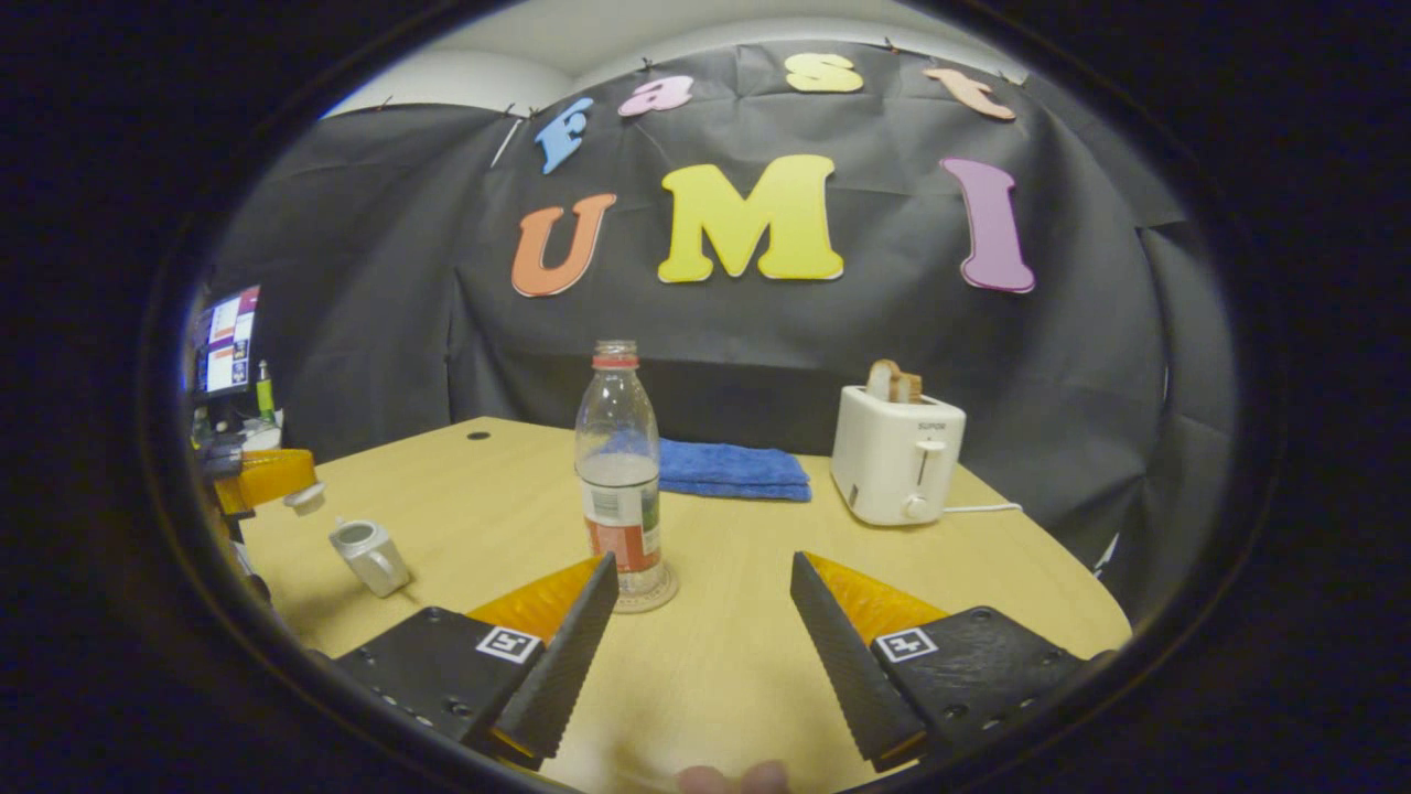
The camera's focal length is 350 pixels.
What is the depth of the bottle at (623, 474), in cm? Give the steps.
Actual size ≈ 5.6 cm
Opposite edges: (581, 480), (658, 471)
Apparent size = √((658 - 581)² + (480 - 471)²) = 78 px
Distance = focal length × actual size / apparent size = 350 × 5.6 / 78 = 25.1 cm
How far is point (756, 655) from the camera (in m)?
0.194
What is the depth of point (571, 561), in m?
0.302
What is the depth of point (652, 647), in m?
0.202
